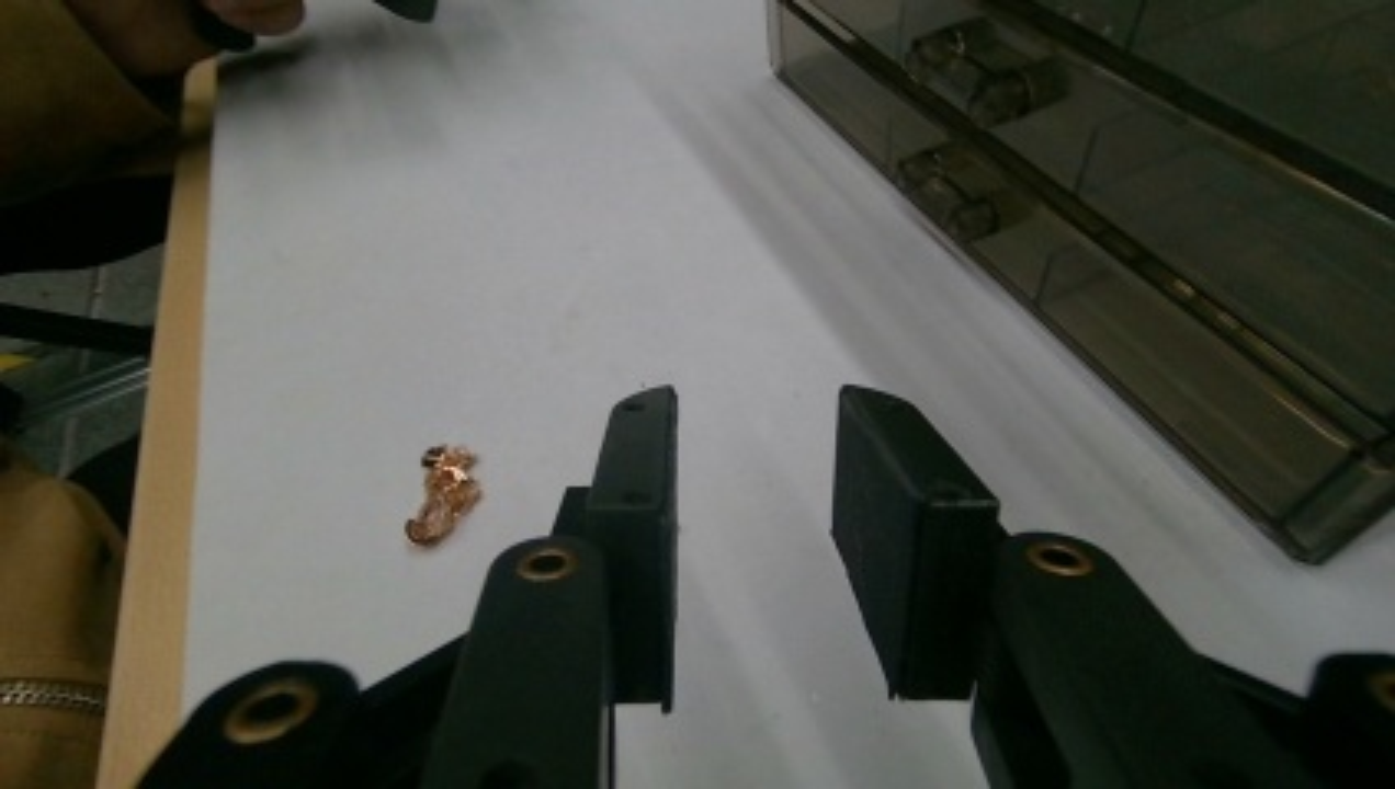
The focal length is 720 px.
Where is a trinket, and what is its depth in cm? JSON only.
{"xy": [442, 494], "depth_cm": 18.3}
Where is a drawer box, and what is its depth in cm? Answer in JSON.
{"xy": [1153, 248], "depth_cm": 14.5}
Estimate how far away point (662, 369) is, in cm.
19.9
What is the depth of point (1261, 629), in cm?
13.6
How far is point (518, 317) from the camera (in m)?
0.221
